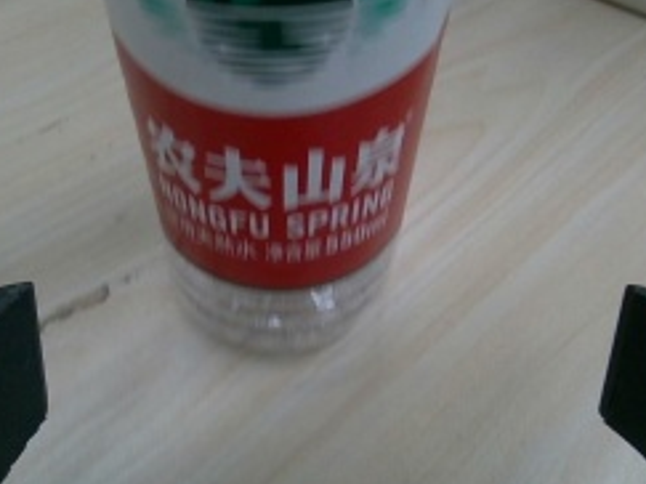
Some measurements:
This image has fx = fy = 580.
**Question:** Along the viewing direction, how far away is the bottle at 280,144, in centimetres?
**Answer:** 9.6 centimetres

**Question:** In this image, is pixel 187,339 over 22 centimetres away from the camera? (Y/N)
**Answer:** N

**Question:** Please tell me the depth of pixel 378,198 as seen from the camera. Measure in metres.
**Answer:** 0.118 metres

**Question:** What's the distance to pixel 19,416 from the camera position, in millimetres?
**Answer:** 75 millimetres

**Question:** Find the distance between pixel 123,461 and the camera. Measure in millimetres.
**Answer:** 138 millimetres

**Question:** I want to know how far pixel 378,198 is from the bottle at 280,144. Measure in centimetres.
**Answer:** 2.9 centimetres

